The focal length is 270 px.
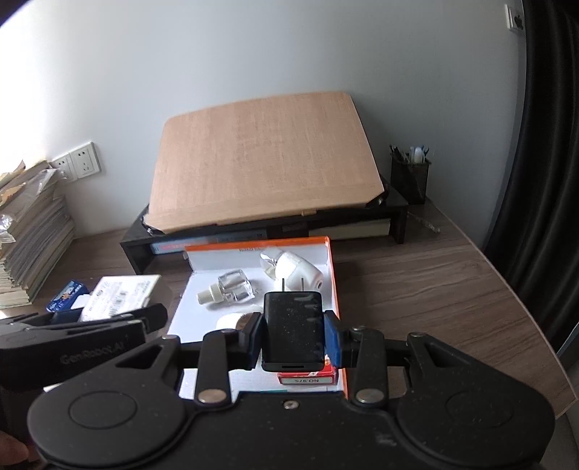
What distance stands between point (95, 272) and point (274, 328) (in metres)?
0.532

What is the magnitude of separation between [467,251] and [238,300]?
39.0cm

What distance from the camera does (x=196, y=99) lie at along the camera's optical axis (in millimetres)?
469

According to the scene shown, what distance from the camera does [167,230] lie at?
38.4 centimetres

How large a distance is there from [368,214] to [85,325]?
380mm

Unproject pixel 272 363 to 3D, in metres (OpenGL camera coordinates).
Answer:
(-0.009, -0.051, -0.119)

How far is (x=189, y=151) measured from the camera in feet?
1.466

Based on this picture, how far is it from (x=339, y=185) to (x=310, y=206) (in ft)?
0.196

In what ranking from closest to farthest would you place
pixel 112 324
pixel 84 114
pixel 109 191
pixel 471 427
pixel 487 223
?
pixel 471 427 → pixel 112 324 → pixel 84 114 → pixel 109 191 → pixel 487 223

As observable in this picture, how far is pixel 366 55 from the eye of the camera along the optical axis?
0.430m

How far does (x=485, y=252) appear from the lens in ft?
2.341

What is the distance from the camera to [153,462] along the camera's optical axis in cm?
3.4

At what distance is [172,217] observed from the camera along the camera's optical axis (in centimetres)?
39.0

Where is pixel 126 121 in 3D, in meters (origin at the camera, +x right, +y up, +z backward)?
(-0.371, 0.298, -0.472)

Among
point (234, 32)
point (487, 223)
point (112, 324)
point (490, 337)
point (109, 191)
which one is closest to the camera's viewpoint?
point (112, 324)

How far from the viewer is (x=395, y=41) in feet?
1.336

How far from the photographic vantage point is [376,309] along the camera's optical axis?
337mm

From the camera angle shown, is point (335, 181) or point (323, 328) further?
point (335, 181)

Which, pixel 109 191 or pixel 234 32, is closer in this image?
pixel 234 32

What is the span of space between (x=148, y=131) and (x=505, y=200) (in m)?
0.944

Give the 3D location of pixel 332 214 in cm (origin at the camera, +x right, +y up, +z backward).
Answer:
(6.1, 5.7, -39.4)

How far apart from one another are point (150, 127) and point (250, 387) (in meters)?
0.549

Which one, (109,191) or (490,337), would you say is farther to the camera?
(109,191)
